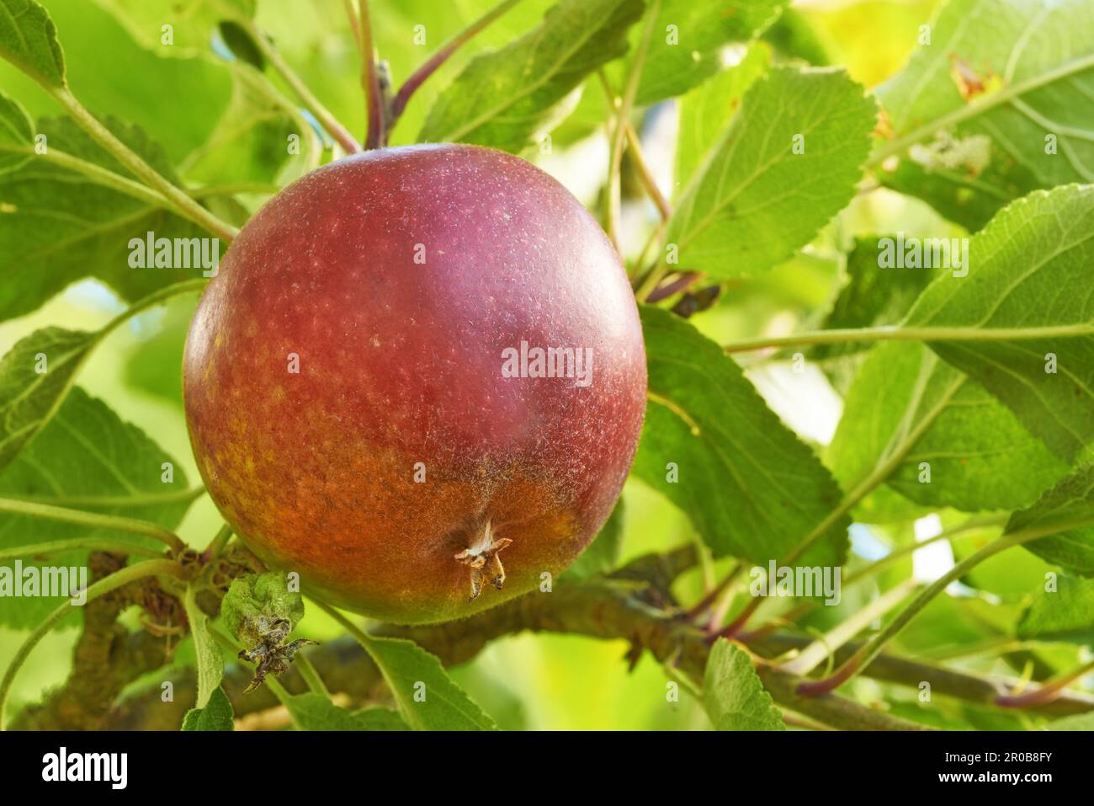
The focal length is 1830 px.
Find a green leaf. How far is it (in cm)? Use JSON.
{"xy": [729, 452], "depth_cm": 33.9}
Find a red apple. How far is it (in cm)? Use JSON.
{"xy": [416, 381], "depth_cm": 25.2}
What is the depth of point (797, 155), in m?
0.329
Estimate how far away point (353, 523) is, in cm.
25.6
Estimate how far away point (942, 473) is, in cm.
35.9
